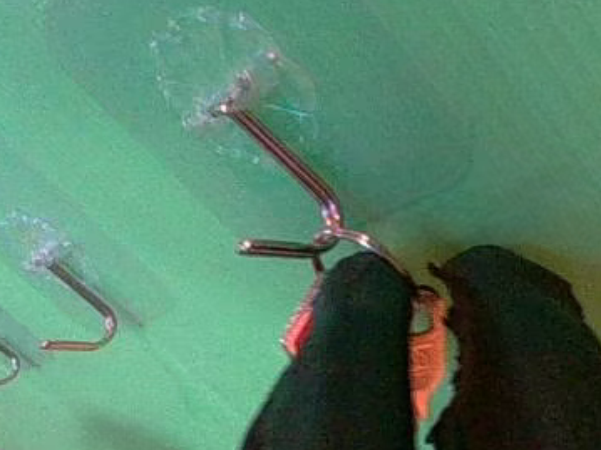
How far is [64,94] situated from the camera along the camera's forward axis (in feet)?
0.379

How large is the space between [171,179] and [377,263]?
0.139 ft

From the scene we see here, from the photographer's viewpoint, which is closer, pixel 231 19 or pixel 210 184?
pixel 231 19

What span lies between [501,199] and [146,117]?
0.056 m

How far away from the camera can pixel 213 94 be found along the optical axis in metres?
0.097

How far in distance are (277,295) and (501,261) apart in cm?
4.9

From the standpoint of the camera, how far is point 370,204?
0.099 meters

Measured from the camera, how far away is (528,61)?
0.232 feet

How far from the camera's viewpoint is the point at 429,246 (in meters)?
0.100

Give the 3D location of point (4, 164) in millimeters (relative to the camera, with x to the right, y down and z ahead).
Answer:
(-59, -12, 144)

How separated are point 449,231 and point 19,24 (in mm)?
72

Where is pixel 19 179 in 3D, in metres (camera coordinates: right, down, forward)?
(-0.057, -0.009, 0.145)

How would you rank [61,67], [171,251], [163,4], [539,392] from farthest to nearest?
[171,251], [61,67], [163,4], [539,392]

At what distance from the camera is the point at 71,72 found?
0.361ft

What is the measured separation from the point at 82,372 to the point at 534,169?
17.2cm

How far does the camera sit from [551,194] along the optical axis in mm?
82

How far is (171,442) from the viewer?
223 millimetres

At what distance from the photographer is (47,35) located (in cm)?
10.6

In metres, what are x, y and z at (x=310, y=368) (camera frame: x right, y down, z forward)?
(0.001, 0.015, 0.074)

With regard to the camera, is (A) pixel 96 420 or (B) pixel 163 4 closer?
(B) pixel 163 4

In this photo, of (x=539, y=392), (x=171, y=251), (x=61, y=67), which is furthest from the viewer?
(x=171, y=251)

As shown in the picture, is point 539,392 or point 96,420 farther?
point 96,420
